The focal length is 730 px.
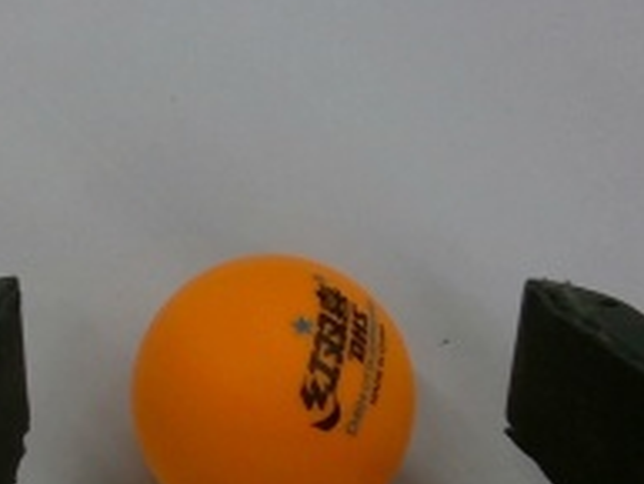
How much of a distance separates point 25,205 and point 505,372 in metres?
0.096

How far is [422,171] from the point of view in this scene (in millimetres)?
157

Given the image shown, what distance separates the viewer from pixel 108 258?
0.134m

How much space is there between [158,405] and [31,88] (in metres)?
0.091

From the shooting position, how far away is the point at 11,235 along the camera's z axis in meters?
0.133

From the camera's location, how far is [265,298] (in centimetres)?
9.1

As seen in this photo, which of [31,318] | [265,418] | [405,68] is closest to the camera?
[265,418]

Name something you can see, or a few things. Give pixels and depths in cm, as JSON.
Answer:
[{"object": "orange ball", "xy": [271, 395], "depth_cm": 8.5}]

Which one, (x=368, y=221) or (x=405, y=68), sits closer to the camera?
(x=368, y=221)

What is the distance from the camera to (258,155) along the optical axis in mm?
152

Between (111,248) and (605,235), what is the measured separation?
9.9cm

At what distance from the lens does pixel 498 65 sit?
175 millimetres

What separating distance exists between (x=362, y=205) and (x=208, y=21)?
5.8 centimetres

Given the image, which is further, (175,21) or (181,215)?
(175,21)

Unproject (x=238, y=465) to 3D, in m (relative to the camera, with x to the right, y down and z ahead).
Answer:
(-0.010, 0.027, 0.087)

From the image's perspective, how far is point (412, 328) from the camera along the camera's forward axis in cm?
13.8

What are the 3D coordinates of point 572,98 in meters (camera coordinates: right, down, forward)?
(0.055, -0.032, 0.174)

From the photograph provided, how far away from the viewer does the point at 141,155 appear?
0.147m
